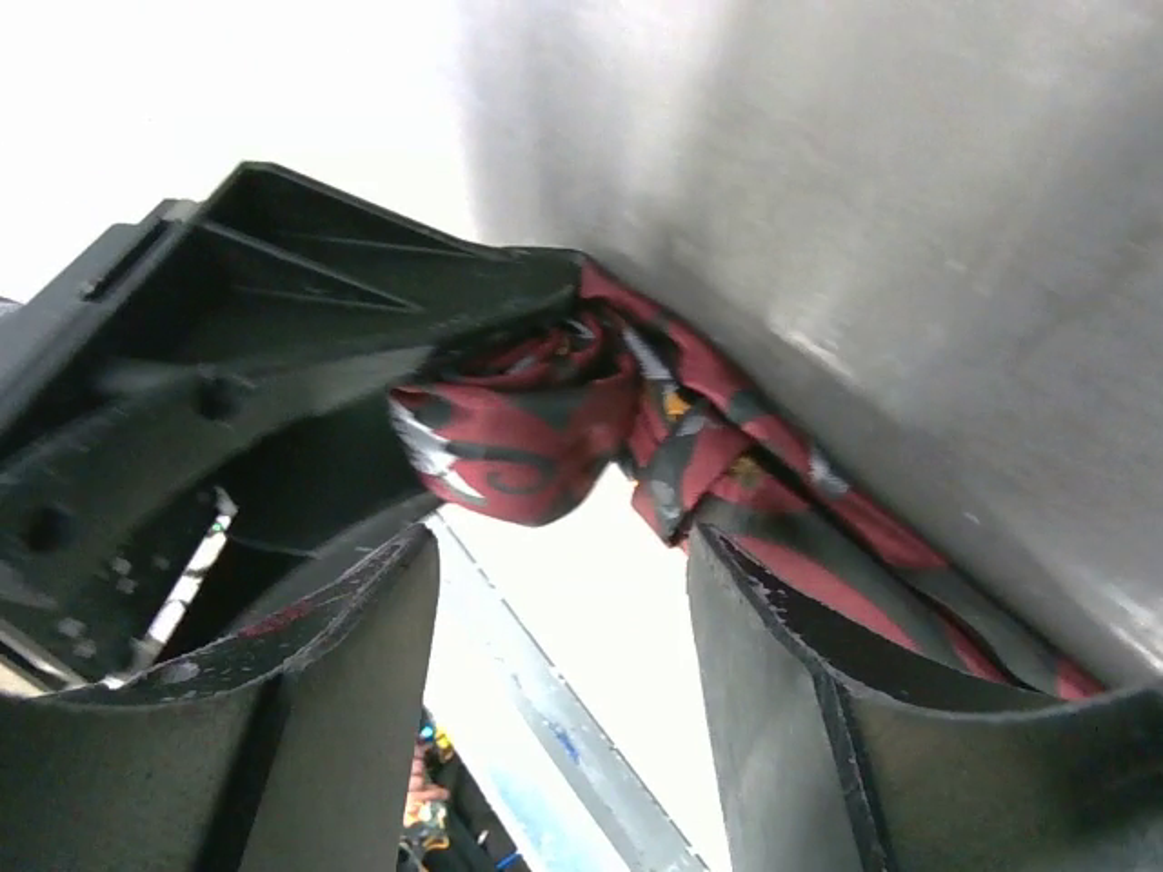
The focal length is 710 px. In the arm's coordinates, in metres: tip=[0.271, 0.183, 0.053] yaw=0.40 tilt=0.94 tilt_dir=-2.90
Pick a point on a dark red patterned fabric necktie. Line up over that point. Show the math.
Dark red patterned fabric necktie: pixel (515, 435)
Spot straight below the gripper: (668, 479)
Offset right in the image ~ -0.020 m
Offset up in the image ~ 0.014 m
Image right, in the arm's axes = (cos(yaw), sin(yaw)) = (cos(0.40), sin(0.40)) = (0.921, 0.389)
Image up, in the arm's axes = (-sin(yaw), cos(yaw)) = (-0.389, 0.921)
Move = offset right * image right + offset up * image up = -0.020 * (0.921, 0.389) + 0.014 * (-0.389, 0.921) = (-0.024, 0.005) m
Target = tip + move = (0.271, 0.183) + (-0.024, 0.005) = (0.247, 0.188) m
Length of the move = sqrt((-0.024)**2 + 0.005**2) = 0.025 m
Already lined up (within 0.02 m)? 0.025 >= 0.02, so no
